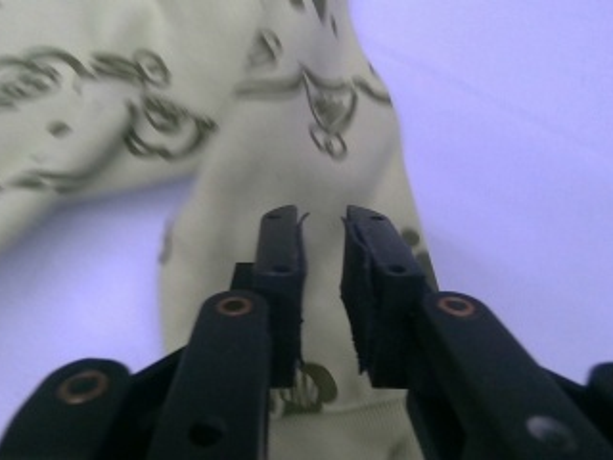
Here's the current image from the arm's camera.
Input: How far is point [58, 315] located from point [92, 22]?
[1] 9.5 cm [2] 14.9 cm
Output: [1]
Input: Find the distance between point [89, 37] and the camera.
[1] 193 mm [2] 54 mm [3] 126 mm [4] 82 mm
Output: [3]
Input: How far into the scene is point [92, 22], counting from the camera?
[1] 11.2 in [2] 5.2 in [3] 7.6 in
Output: [2]
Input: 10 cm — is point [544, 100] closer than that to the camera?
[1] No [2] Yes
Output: [1]
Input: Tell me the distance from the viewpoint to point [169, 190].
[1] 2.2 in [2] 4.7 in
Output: [2]
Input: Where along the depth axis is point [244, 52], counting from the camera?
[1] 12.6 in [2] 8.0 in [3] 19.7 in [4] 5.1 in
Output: [4]
